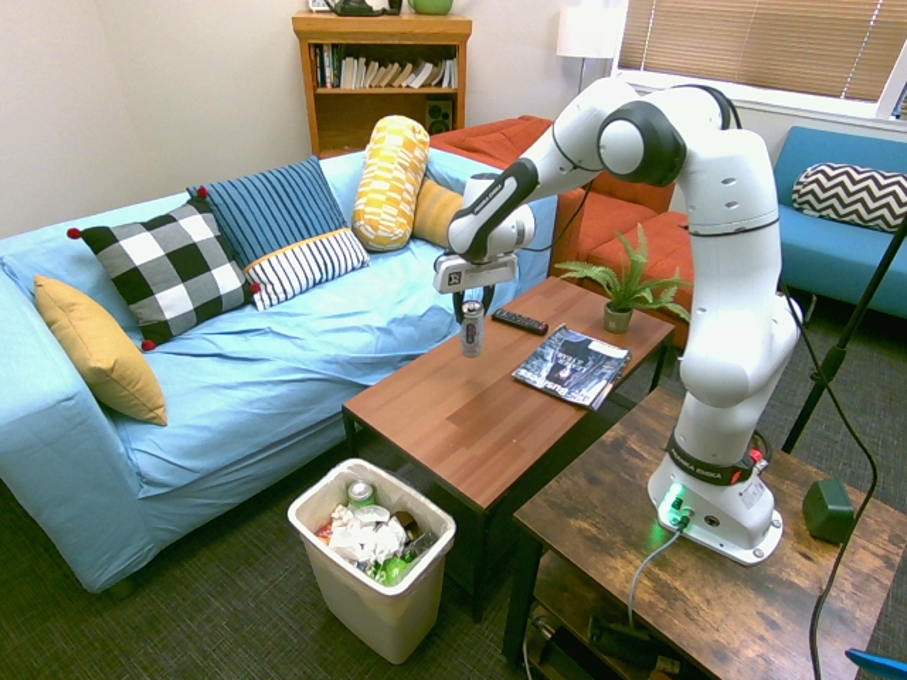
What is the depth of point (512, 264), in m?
1.273
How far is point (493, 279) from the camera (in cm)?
127.6
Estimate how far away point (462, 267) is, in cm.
121.4
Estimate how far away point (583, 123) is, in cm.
83.0
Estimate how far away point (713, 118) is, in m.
0.749
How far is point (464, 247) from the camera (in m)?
1.049
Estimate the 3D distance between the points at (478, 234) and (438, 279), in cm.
21.8
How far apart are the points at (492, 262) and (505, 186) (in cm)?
31.2
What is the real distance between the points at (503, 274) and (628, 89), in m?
0.536
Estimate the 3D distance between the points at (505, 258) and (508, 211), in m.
0.287
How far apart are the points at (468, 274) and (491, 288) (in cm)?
8.6
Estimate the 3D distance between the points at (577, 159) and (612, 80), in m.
0.118
